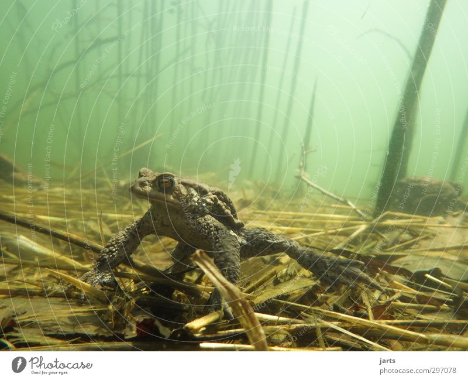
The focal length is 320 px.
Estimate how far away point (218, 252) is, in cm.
10.1
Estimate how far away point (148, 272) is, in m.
0.10
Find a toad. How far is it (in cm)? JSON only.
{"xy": [208, 236], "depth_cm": 10.6}
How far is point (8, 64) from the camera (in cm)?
10.0
